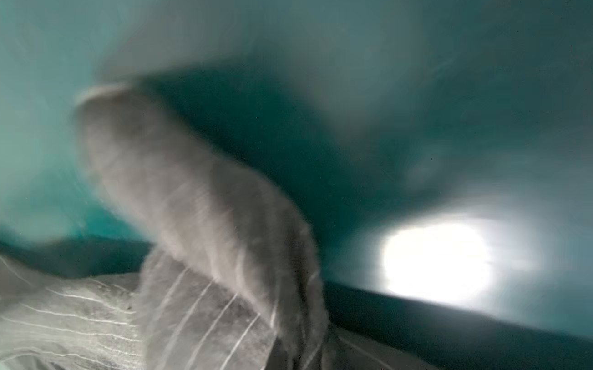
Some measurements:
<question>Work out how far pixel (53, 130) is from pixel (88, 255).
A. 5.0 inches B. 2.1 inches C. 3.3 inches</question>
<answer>C</answer>
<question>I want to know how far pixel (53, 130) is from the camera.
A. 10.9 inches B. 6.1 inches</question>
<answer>B</answer>
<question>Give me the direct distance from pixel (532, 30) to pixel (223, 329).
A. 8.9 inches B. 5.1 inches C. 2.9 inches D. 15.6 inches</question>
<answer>B</answer>
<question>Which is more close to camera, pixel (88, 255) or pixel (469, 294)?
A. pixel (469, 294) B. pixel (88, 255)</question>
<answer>A</answer>
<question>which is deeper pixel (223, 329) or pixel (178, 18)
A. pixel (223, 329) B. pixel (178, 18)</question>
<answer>A</answer>
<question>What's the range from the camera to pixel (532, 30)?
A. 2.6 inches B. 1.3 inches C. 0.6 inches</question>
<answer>A</answer>
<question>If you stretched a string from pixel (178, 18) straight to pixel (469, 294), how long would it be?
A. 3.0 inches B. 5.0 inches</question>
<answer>B</answer>
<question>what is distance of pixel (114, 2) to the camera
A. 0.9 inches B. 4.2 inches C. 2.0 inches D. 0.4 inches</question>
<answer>B</answer>
